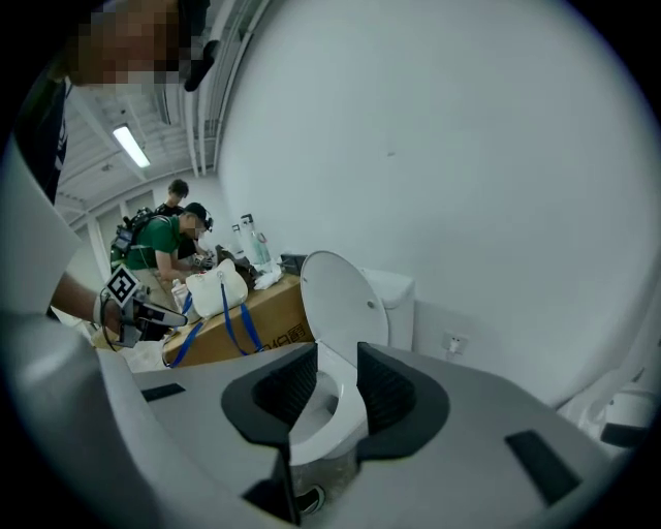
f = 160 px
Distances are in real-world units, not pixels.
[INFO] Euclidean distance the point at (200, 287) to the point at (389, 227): 784 mm
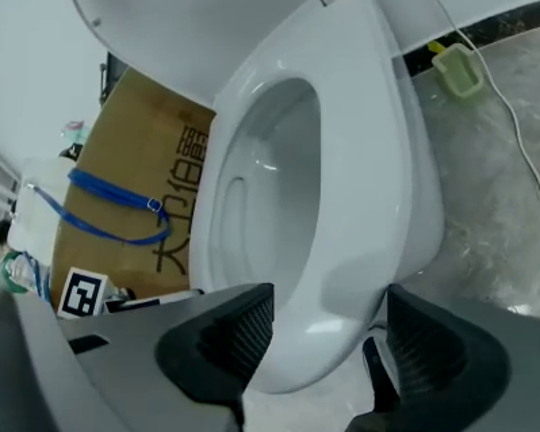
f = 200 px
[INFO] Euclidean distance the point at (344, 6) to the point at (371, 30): 67 mm
